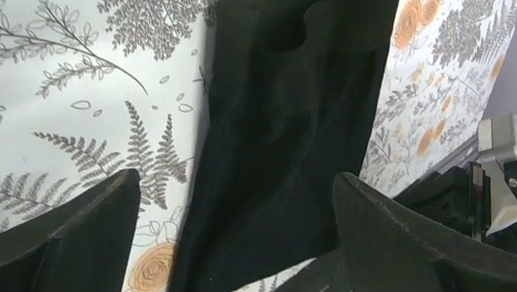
The arm's lateral step to align the jaws with the black fabric near column 328, row 76 is 2.4 inches to the right.
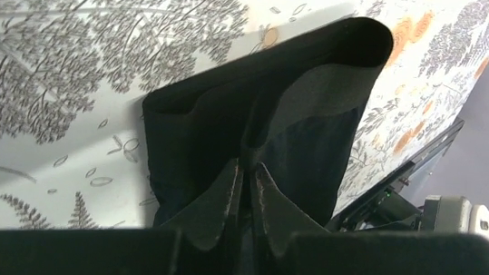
The arm's lateral step to align the jaws with the black fabric near column 284, row 106 is 0.8 inches to the right.
